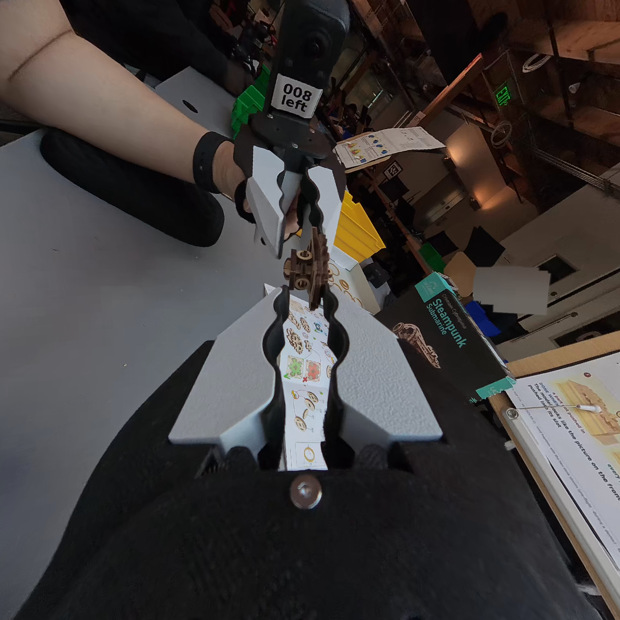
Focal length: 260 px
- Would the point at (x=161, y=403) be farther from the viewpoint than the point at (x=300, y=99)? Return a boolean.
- False
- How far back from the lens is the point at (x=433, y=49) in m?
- Looks like 3.96m.
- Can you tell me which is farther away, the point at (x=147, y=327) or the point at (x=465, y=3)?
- The point at (x=465, y=3) is the more distant one.
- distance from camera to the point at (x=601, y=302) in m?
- Around 3.47m.
